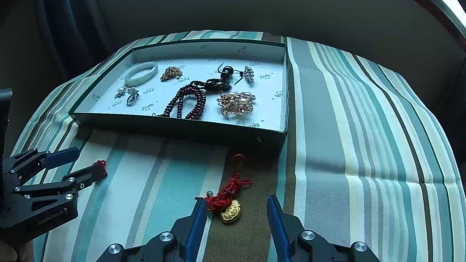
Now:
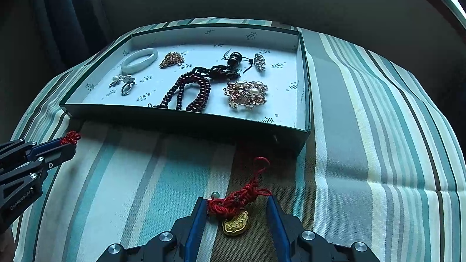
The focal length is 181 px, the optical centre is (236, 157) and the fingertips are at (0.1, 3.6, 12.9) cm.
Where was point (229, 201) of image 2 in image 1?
[222, 194]
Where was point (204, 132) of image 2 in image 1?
[201, 137]
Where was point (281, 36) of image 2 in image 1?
[269, 49]
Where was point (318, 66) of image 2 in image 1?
[303, 75]
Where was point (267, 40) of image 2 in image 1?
[257, 53]
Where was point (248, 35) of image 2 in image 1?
[239, 49]
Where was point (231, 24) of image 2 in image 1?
[223, 39]
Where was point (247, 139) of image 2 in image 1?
[237, 141]
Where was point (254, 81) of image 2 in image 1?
[243, 92]
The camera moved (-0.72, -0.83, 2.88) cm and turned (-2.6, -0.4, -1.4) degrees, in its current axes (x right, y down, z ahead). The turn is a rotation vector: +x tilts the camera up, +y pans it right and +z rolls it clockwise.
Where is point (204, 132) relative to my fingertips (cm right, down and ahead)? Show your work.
Same point in image 1: (201, 137)
Lens distortion: small
Without the rotation = (201, 137) rotated by (2.6, 0.4, 1.4) degrees = (203, 128)
Disparity in y = 128 - 132 = -4 px, too small to triangulate
Estimated depth ≈ 14.4 cm
Right of the camera = (x - centre x) × depth / focal length = (204 - 236) × 14.4 / 181 = -2.5 cm
Down from the camera = (y - centre y) × depth / focal length = (132 - 157) × 14.4 / 181 = -2.0 cm
From the fingertips = (right, down, depth) - fingertips = (-2.5, -2.0, 14.4) - (0.1, 3.6, 12.9) = (-2.6, -5.6, 1.5) cm
Would closing now pinch that exact spot? no
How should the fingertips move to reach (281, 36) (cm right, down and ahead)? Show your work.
Same point in image 1: (269, 49)
Lens distortion: too large to triangulate
Estimated depth ≈ 22.8 cm
Right of the camera ≈ 7.0 cm
Down from the camera ≈ -18.8 cm
From the fingertips = (right, down, depth) - fingertips = (7.0, -18.8, 22.8) - (0.1, 3.6, 12.9) = (6.9, -22.4, 9.9) cm
Would closing now pinch that exact spot? no
